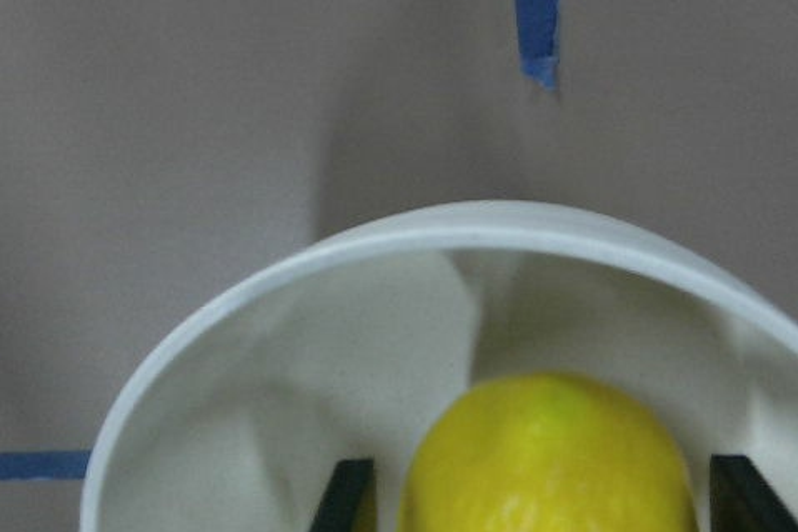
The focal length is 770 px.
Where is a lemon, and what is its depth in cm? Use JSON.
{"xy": [548, 492], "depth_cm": 15.0}
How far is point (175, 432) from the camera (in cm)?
15.4
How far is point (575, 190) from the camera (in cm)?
18.4
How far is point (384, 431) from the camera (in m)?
0.20
